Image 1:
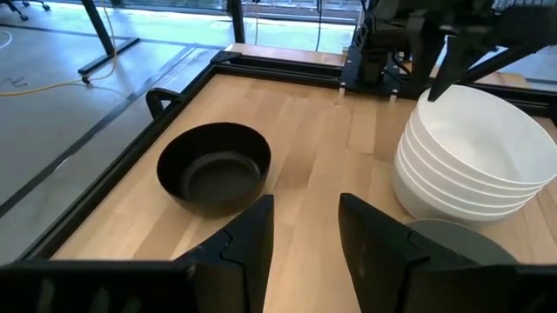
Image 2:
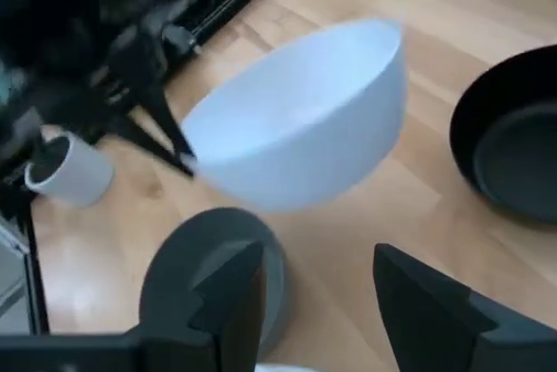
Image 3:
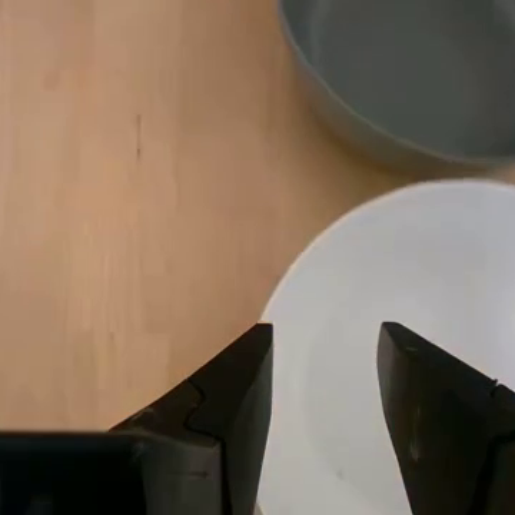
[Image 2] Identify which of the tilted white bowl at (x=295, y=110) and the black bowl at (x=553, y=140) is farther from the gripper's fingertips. black bowl
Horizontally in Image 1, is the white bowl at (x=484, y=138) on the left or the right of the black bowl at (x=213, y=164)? right
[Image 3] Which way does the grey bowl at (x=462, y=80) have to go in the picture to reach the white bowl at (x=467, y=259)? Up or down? down
